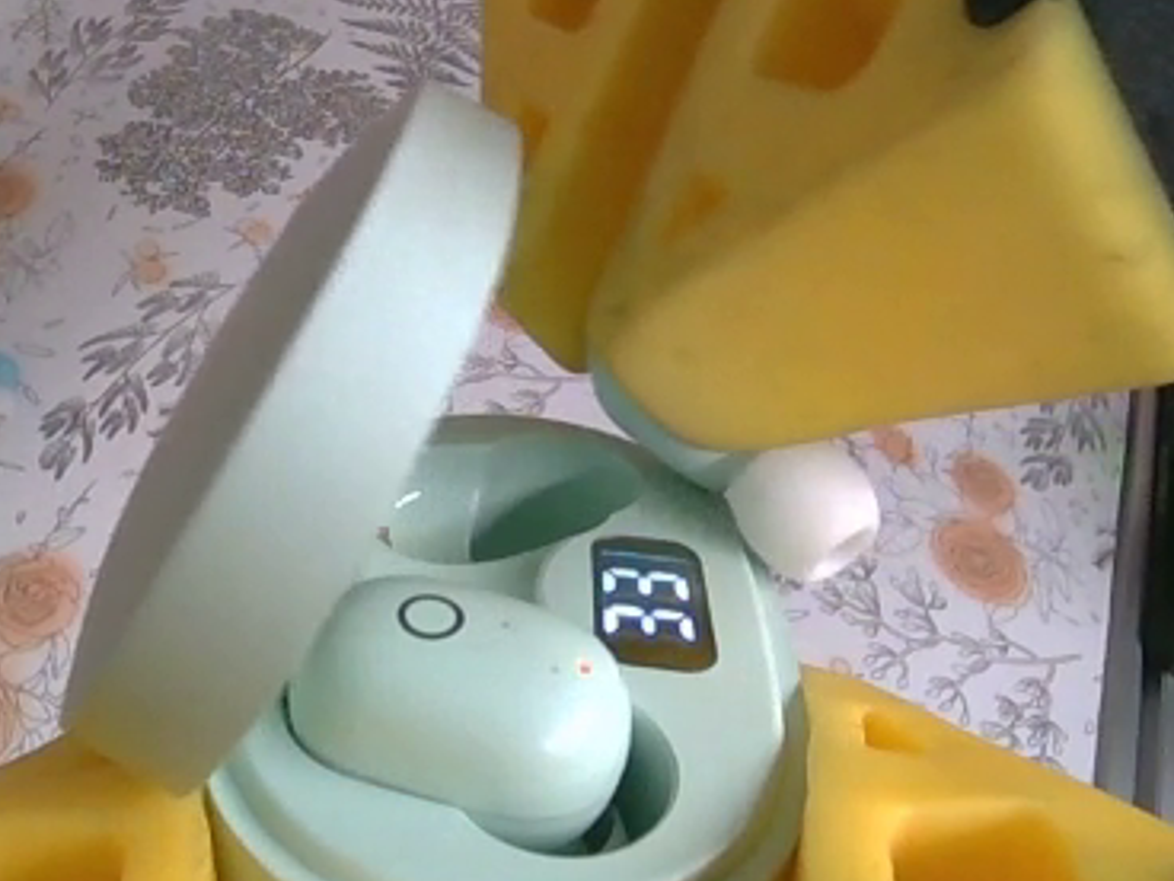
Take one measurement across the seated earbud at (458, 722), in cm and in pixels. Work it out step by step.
Physical span: about 1.3 cm
Opposite edges: (426, 801), (510, 597)
Span in pixels = sqrt((510 - 426)^2 + (801 - 597)^2) = 221 px
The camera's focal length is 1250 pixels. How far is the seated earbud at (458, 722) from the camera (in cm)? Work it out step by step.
Distance from the camera = focal length * physical span / span in pixels = 1250 * 1.3 / 221 = 7.4 cm
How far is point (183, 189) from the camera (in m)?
0.493
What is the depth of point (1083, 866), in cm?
7.0
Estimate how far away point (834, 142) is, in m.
0.074
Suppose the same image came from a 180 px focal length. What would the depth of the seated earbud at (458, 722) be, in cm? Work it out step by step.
Distance from the camera = focal length * physical span / span in pixels = 180 * 1.3 / 221 = 1.1 cm
